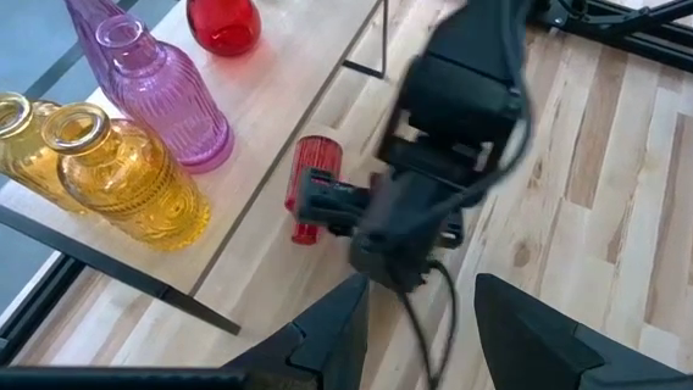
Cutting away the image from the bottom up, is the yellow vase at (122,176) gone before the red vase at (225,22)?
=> yes
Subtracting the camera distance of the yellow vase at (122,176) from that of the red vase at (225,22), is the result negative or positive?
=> positive
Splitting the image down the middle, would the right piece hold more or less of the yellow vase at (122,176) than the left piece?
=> less
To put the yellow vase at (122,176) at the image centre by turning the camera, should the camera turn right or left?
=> left
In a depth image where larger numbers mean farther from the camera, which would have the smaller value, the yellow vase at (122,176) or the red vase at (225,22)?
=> the yellow vase
